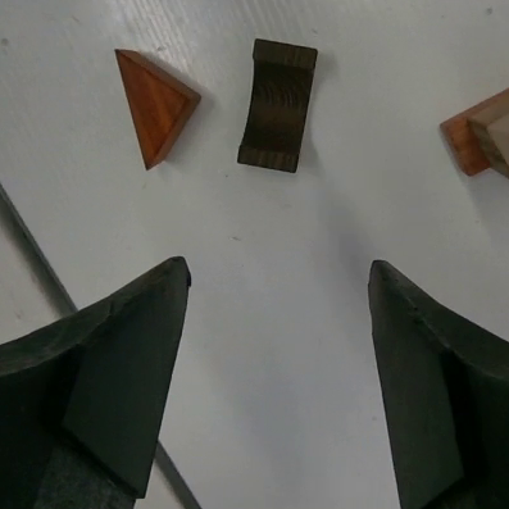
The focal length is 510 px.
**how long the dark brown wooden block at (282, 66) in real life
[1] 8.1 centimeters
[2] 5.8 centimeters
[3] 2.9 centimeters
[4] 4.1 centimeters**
2

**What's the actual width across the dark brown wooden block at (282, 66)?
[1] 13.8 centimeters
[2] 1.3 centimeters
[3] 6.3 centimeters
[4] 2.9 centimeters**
4

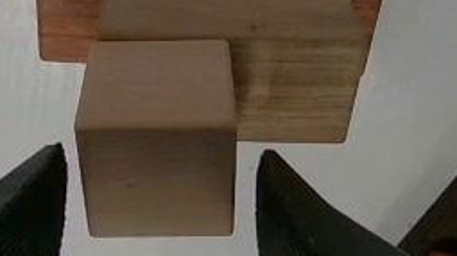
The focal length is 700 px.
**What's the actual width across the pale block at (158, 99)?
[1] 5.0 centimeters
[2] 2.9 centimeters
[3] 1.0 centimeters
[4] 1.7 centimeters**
2

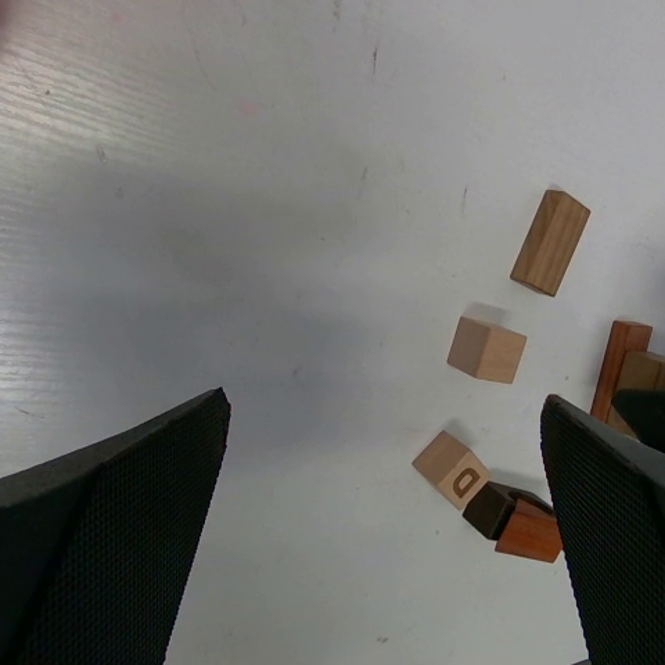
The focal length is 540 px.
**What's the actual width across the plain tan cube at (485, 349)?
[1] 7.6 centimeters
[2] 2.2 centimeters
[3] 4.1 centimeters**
3

